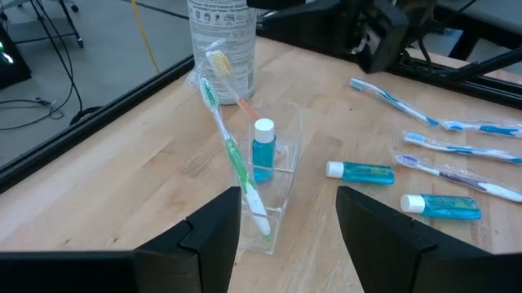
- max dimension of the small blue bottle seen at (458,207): 3.8 inches.
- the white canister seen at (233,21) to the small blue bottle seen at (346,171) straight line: 10.4 inches.
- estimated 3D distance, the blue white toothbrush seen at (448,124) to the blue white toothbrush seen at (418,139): 3.3 inches.
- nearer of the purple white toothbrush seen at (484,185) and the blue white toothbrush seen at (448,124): The purple white toothbrush.
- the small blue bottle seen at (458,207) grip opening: 1.1 inches.
